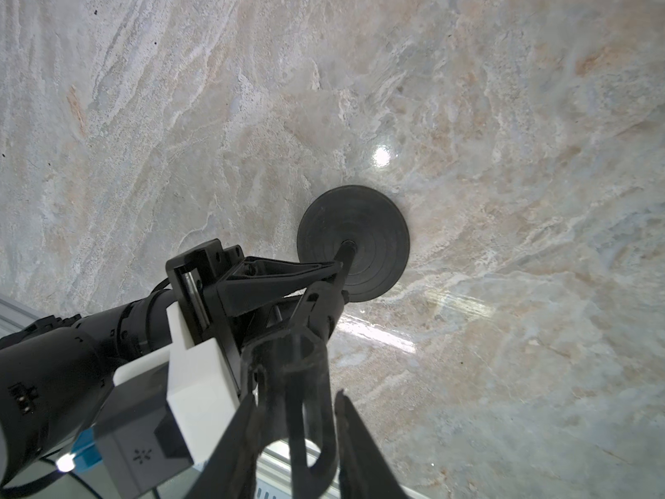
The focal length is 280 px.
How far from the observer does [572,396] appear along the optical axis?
296 mm

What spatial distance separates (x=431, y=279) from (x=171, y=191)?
31.6 cm

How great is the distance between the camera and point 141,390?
0.331 feet

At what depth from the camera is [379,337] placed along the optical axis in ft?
1.037

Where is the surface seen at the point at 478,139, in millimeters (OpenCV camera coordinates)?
(129, -92, 268)

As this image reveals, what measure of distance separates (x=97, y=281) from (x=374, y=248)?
39.7cm

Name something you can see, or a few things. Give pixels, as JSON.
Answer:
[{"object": "rod", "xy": [343, 258]}]

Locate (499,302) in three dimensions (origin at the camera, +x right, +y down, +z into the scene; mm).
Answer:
(159, 48, 290)

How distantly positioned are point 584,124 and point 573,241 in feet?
0.298

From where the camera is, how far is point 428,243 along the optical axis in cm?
29.1

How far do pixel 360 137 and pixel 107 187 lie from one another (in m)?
0.335

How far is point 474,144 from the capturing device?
27.0cm

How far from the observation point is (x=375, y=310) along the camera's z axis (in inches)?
12.26

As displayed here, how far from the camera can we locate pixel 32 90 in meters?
0.337

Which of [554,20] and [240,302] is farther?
[554,20]

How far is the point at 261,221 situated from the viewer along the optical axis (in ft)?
1.033

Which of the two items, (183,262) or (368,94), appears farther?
(368,94)

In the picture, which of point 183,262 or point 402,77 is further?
point 402,77
